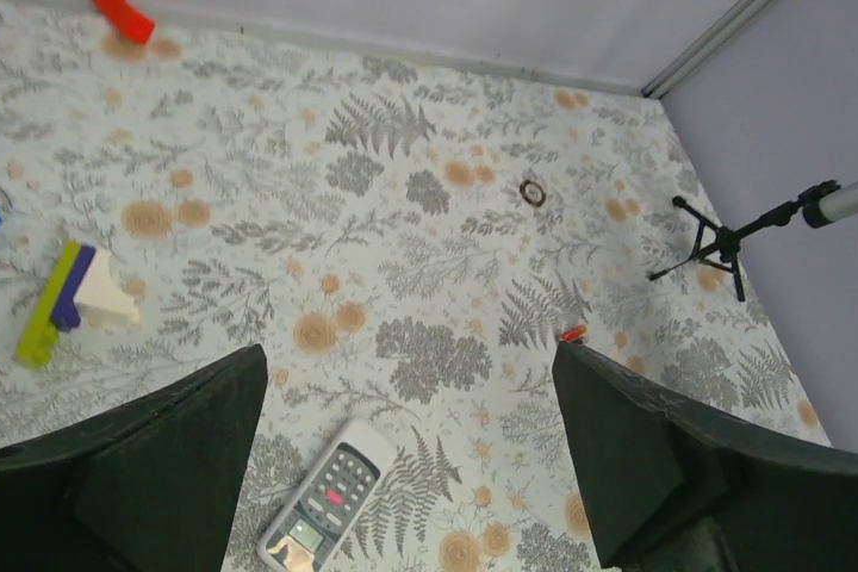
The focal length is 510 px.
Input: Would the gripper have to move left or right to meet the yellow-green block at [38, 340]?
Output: Left
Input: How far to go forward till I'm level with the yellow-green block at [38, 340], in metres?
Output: About 0.122 metres
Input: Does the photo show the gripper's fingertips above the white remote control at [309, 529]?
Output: Yes
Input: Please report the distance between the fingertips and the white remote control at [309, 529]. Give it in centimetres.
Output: About 31.0 centimetres
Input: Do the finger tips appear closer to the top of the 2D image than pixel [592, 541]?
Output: Yes
